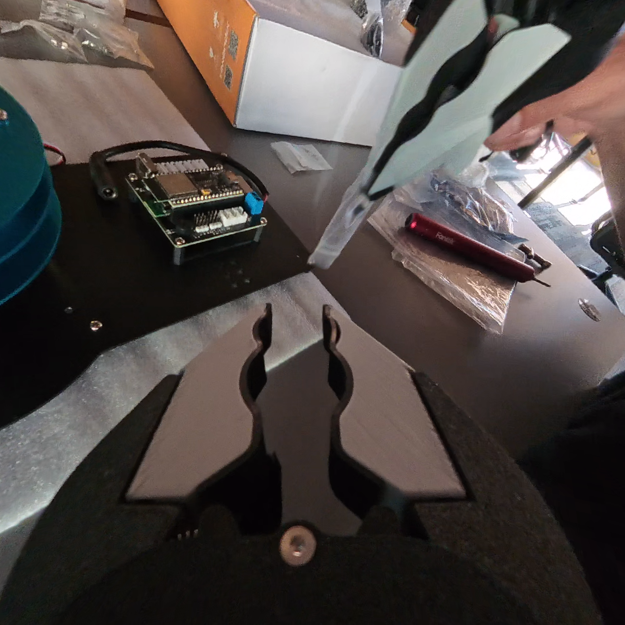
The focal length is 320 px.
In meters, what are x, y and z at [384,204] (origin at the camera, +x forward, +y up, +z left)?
(0.363, 0.115, -0.078)

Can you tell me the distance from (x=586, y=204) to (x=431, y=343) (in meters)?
4.311

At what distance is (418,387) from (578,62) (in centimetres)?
16.8

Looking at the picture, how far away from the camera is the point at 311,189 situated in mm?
328

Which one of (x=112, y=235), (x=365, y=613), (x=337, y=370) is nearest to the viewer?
(x=365, y=613)

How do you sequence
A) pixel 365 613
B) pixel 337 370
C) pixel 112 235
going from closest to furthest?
pixel 365 613
pixel 337 370
pixel 112 235

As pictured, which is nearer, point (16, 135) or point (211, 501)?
point (211, 501)

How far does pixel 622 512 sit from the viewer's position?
15.4 centimetres

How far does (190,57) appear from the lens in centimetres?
38.0

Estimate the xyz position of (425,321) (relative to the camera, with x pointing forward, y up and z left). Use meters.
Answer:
(0.282, -0.010, -0.098)

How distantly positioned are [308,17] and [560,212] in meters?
3.498

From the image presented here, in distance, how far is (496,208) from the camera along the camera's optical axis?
17.52 inches

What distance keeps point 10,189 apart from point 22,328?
0.071m

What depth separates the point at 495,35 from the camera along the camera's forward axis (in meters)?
0.192

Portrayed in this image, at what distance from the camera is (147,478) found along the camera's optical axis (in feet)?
0.202

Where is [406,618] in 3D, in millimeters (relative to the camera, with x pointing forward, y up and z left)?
(41, -42, -13)

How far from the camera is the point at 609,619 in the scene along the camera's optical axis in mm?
129

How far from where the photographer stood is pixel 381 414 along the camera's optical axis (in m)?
0.079

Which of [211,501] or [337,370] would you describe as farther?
[337,370]

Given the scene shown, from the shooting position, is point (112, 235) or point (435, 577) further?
point (112, 235)

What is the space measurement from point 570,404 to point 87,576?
0.374 meters

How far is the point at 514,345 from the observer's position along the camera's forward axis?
31.5 centimetres

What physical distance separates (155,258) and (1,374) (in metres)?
0.095
